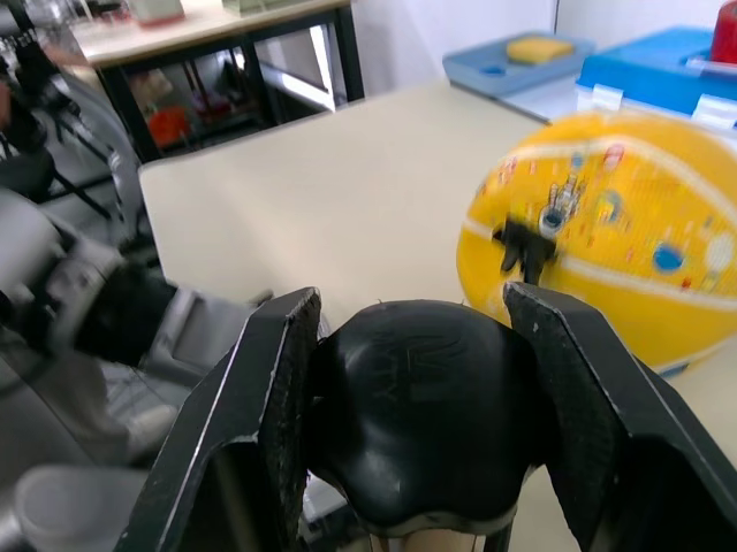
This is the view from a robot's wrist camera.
Q1. Depth reading at point column 427, row 508 in centimetres? Reply in plain English.
A1. 6.3 cm or so.

Q2. Where along the depth axis is the spot at column 415, row 403, counting from the camera in centimetres? Reply in plain English.
A2. Close to 7.0 cm.

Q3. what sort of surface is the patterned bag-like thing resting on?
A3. it's on a plain, pale tabletop.

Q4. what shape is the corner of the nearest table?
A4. the corner is rounded off rather than sharp.

Q5. Find the difference in distance from the camera, point column 476, row 300 versus point column 358, row 454. [centimetres] Reply in plain English.
A5. Roughly 22.2 cm farther from the camera.

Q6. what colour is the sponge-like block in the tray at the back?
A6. yellow

